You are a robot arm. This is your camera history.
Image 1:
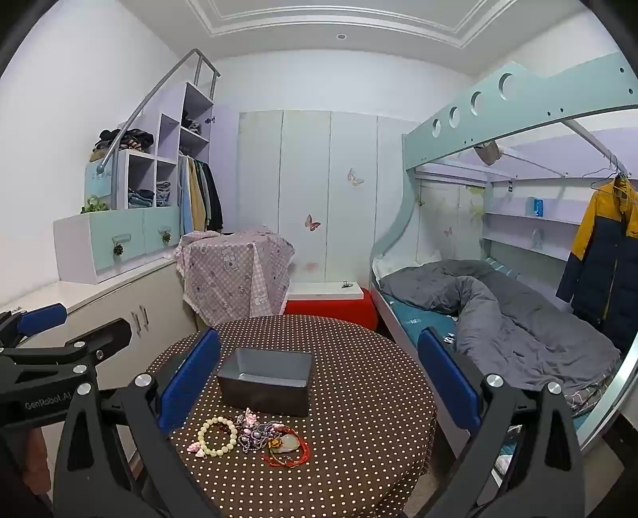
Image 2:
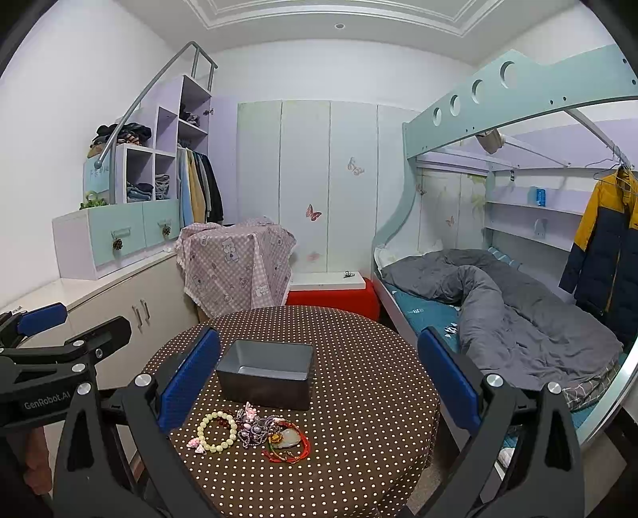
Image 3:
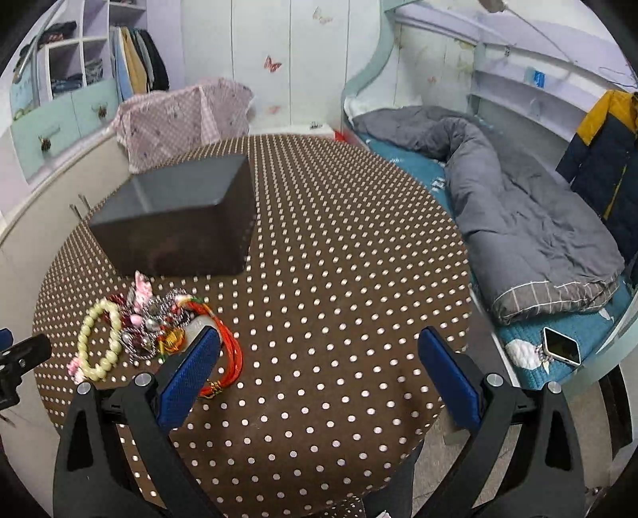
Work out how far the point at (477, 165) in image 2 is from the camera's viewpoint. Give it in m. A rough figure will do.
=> approximately 1.8 metres
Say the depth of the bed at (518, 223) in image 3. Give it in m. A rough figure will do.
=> approximately 0.5 metres
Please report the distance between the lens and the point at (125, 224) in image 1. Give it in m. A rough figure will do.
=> approximately 0.9 metres
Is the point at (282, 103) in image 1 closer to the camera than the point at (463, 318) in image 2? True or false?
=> false
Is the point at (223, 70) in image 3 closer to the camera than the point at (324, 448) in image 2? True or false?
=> false
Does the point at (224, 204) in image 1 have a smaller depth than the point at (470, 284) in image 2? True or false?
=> false
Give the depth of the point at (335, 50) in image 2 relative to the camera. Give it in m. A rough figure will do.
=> approximately 1.6 metres
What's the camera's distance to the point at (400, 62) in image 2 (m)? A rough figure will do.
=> approximately 1.6 metres
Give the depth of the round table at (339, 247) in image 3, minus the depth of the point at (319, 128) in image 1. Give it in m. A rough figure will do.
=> -1.6 metres
